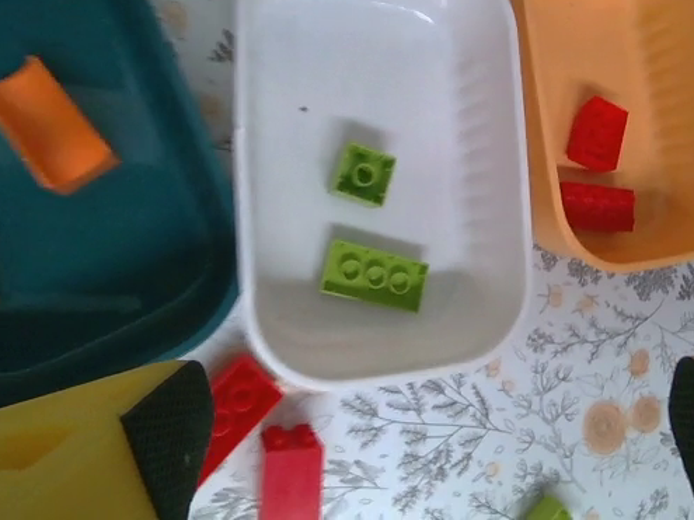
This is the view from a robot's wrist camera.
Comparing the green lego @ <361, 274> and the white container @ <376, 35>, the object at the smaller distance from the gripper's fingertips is the green lego.
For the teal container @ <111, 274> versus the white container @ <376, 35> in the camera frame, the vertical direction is down.
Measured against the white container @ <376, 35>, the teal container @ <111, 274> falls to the left in the image.
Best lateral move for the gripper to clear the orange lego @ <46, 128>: right.
